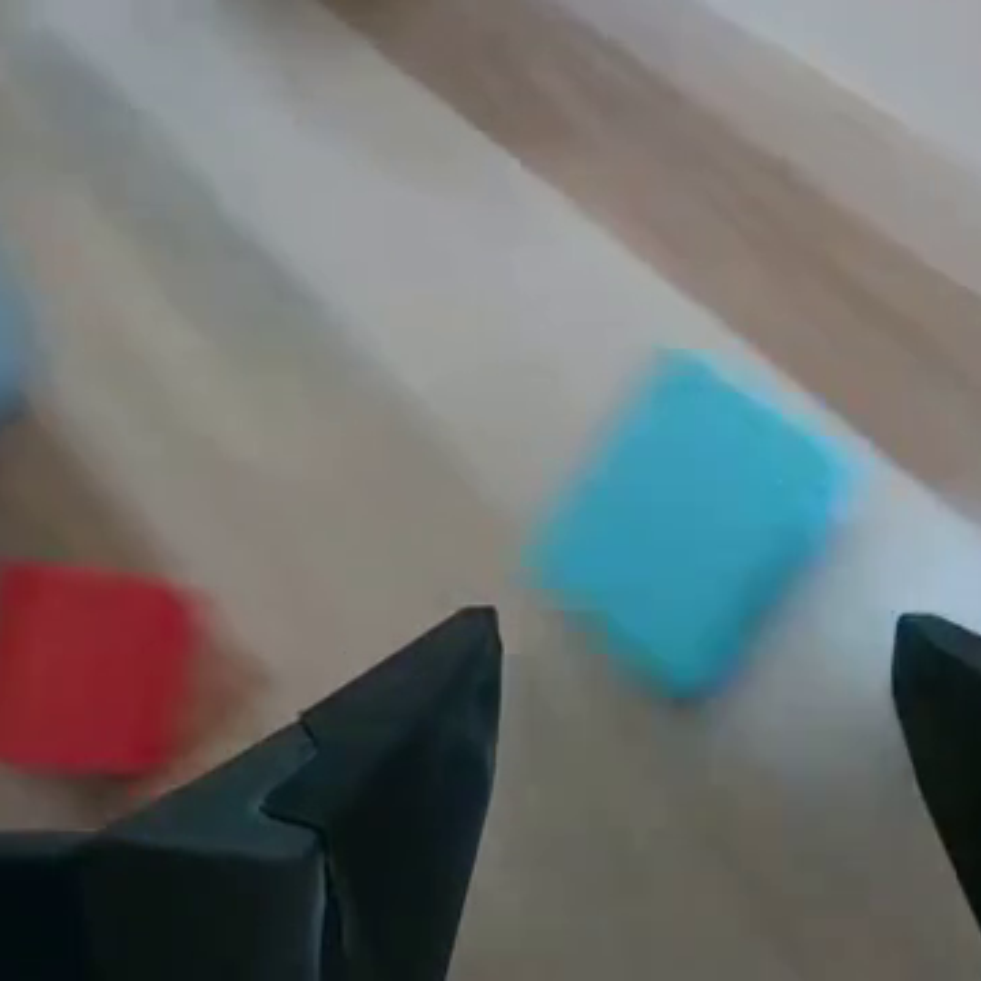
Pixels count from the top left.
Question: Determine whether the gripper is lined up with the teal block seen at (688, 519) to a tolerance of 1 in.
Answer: Yes

